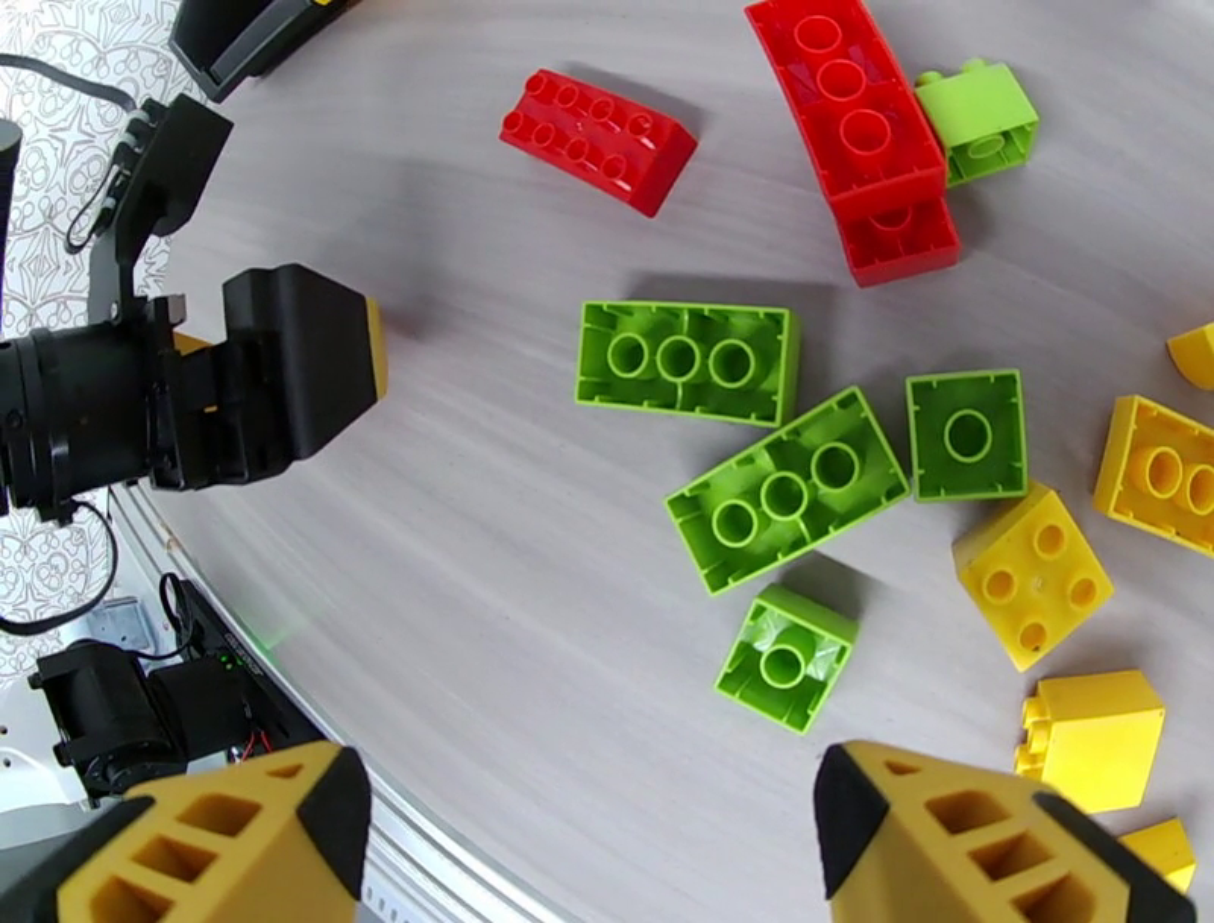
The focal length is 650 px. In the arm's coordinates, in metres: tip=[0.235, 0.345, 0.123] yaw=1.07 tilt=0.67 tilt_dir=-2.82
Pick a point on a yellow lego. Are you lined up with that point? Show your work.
Yellow lego: pixel (1031, 568)
Spot straight below the gripper: (780, 631)
Offset right in the image ≈ 0.068 m
Offset up in the image ≈ 0.024 m
Image right, in the arm's axes = (cos(yaw), sin(yaw)) = (cos(1.07), sin(1.07)) = (0.480, 0.877)
Image up, in the arm's axes = (-sin(yaw), cos(yaw)) = (-0.877, 0.480)
Move = offset right × image right + offset up × image up = 0.068 × (0.480, 0.877) + 0.024 × (-0.877, 0.480) = (0.012, 0.071) m
Goal = tip + move = (0.235, 0.345) + (0.012, 0.071) = (0.247, 0.416) m
Distance to move = √(0.012² + 0.071²) = 0.072 m
Lined up (within 0.02 m)? 0.072 ≥ 0.02, so no
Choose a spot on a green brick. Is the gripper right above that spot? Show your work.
Green brick: pixel (697, 360)
Spot straight below the gripper: (780, 631)
Offset right in the image ≈ -0.023 m
Offset up in the image ≈ 0.075 m
Image right, in the arm's axes = (cos(yaw), sin(yaw)) = (cos(1.07), sin(1.07)) = (0.480, 0.877)
Image up, in the arm's axes = (-sin(yaw), cos(yaw)) = (-0.877, 0.480)
Move = offset right × image right + offset up × image up = -0.023 × (0.480, 0.877) + 0.075 × (-0.877, 0.480) = (-0.077, 0.016) m
Goal = tip + move = (0.235, 0.345) + (-0.077, 0.016) = (0.158, 0.361) m
Distance to move = √((-0.077)² + 0.016²) = 0.079 m
Lined up (within 0.02 m)? 0.079 ≥ 0.02, so no
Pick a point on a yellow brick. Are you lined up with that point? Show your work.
Yellow brick: pixel (1140, 472)
Spot straight below the gripper: (780, 631)
Offset right in the image ≈ 0.103 m
Offset up in the image ≈ 0.046 m
Image right, in the arm's axes = (cos(yaw), sin(yaw)) = (cos(1.07), sin(1.07)) = (0.480, 0.877)
Image up, in the arm's axes = (-sin(yaw), cos(yaw)) = (-0.877, 0.480)
Move = offset right × image right + offset up × image up = 0.103 × (0.480, 0.877) + 0.046 × (-0.877, 0.480) = (0.009, 0.112) m
Goal = tip + move = (0.235, 0.345) + (0.009, 0.112) = (0.244, 0.457) m
Distance to move = √(0.009² + 0.112²) = 0.112 m
Lined up (within 0.02 m)? 0.112 ≥ 0.02, so no
